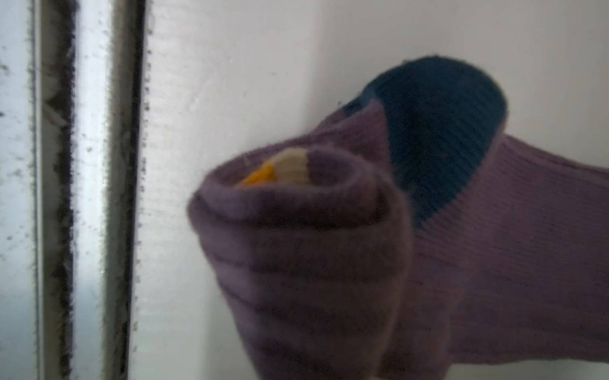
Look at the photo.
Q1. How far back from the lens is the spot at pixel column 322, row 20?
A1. 8.6 cm

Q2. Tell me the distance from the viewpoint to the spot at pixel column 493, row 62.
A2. 9.8 cm

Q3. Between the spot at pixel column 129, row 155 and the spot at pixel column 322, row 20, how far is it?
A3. 7.0 cm

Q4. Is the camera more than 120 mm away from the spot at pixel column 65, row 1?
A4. no

